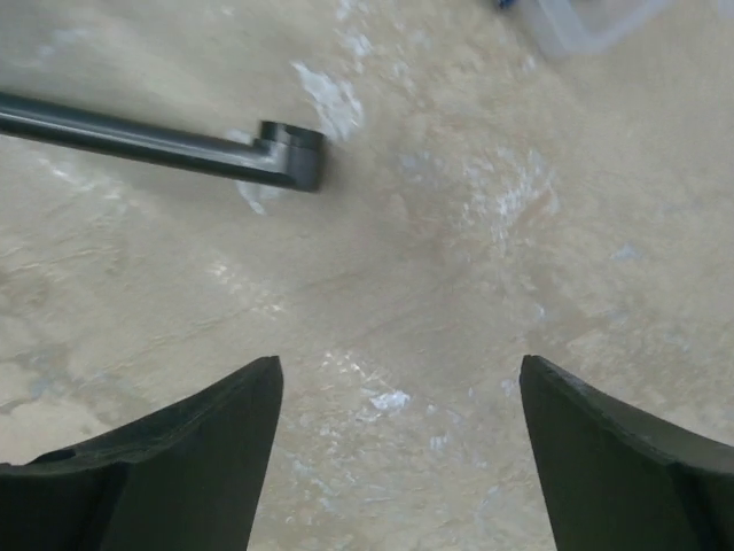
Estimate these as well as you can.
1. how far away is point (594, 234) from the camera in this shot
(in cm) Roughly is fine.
20 cm.
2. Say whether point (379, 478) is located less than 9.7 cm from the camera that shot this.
No.
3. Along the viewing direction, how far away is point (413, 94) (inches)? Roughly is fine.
8 in.
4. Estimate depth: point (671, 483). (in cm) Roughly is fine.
6 cm.
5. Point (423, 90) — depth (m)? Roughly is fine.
0.19 m.
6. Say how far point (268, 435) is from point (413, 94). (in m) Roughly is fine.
0.13 m.
